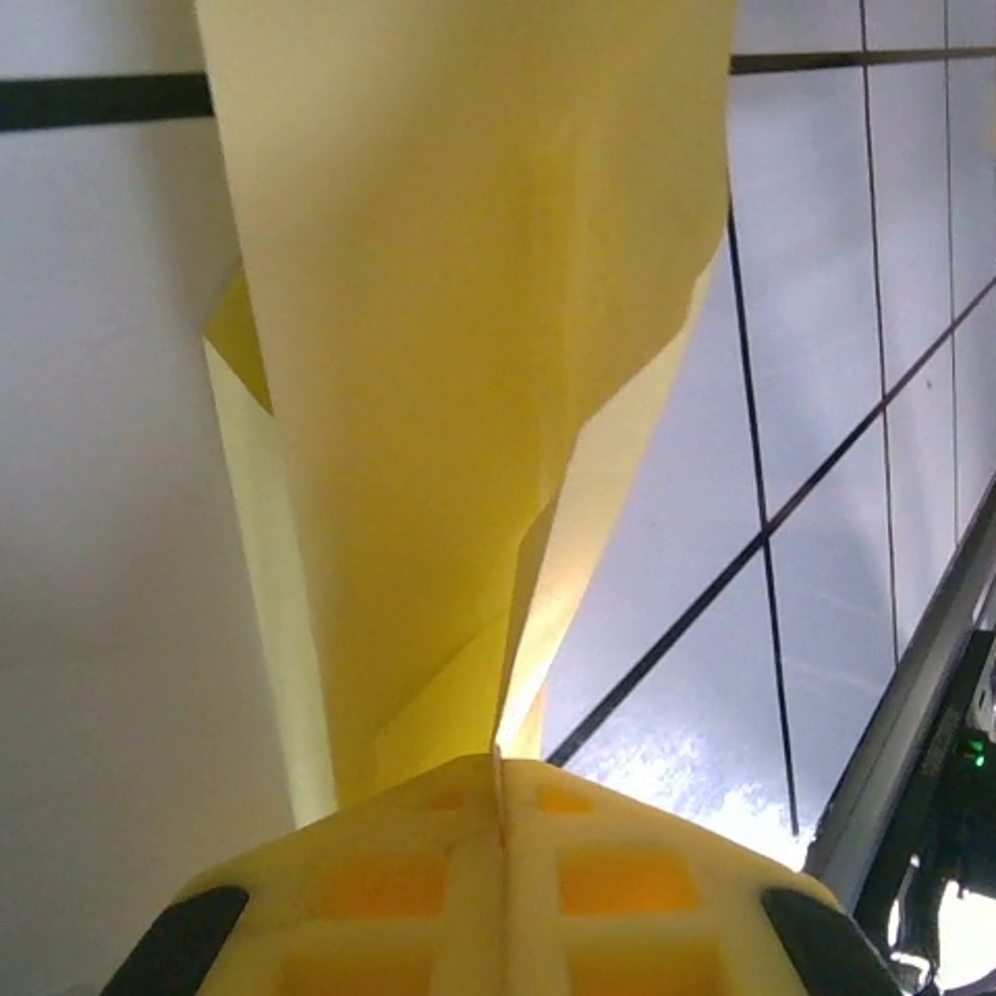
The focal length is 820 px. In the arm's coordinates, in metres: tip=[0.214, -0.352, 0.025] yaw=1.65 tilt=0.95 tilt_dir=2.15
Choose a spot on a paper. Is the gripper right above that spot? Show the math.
Paper: at (443, 376)
Where the gripper would land: (394, 768)
Gap right in the image: about 0.006 m
Gap up in the image: about 0.050 m
Image right, in the arm's axes = (cos(yaw), sin(yaw)) = (cos(1.65), sin(1.65)) = (-0.079, 0.997)
Image up, in the arm's axes = (-sin(yaw), cos(yaw)) = (-0.997, -0.079)
Move = gap right * image right + gap up * image up = 0.006 * (-0.079, 0.997) + 0.050 * (-0.997, -0.079) = (-0.050, 0.002) m
New position = tip + move = (0.214, -0.352) + (-0.050, 0.002) = (0.164, -0.350) m
Length of the move = sqrt((-0.050)^2 + 0.002^2) = 0.050 m
Lined up (within 0.02 m)? 0.050 >= 0.02, so no
